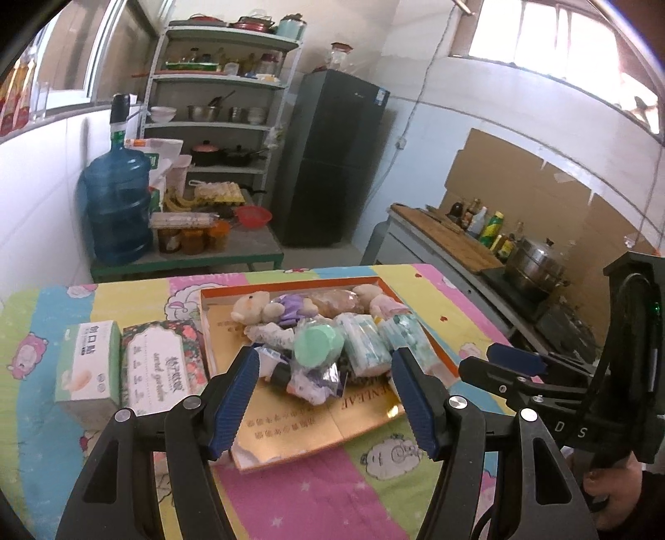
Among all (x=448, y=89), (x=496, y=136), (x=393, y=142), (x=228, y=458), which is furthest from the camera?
(x=393, y=142)

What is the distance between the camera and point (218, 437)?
2.65 inches

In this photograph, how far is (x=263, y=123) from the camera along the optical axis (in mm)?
1773

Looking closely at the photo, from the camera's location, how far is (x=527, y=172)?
1017mm

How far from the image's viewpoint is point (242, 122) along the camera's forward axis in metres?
1.679

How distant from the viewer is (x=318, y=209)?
2072 millimetres

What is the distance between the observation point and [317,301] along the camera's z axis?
35.9 cm

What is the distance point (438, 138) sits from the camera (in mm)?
1512

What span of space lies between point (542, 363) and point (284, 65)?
2354mm

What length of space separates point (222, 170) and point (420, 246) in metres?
1.485

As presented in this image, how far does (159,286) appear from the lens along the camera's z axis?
12.98 inches

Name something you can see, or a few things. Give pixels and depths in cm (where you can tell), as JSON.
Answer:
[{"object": "green-white box", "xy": [85, 368]}, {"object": "bagged green sponge", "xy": [318, 343], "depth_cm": 24.4}, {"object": "floral tissue box", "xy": [164, 366], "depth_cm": 18.2}, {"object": "orange-rimmed tray", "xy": [441, 357]}]

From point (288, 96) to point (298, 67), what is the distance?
0.292 m

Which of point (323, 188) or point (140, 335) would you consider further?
point (323, 188)

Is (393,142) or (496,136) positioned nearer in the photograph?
(496,136)

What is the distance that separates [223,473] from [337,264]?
2.012 meters

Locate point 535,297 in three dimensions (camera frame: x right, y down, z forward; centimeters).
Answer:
(85.8, 5.3, 80.8)

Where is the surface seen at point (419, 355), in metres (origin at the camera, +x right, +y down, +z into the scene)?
(0.105, 0.082, 0.274)
